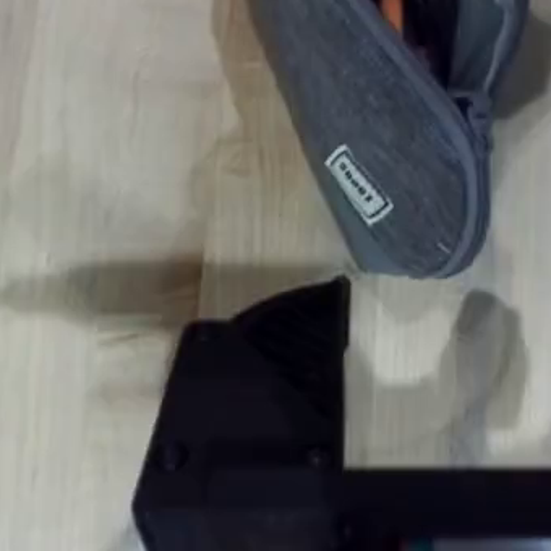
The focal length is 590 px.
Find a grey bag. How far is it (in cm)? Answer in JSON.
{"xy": [391, 115], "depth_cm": 24.5}
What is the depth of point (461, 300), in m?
0.33
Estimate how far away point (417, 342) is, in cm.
31.7
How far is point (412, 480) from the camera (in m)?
0.11
